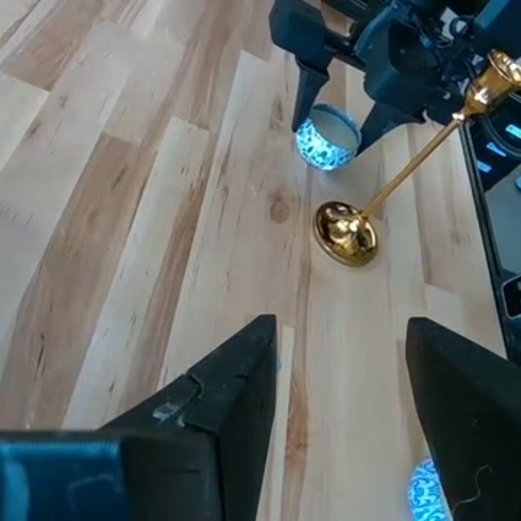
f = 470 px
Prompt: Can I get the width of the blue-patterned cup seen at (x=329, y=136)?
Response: A gripper closing on the blue-patterned cup seen at (x=329, y=136) needs an opening of about 5.6 cm.

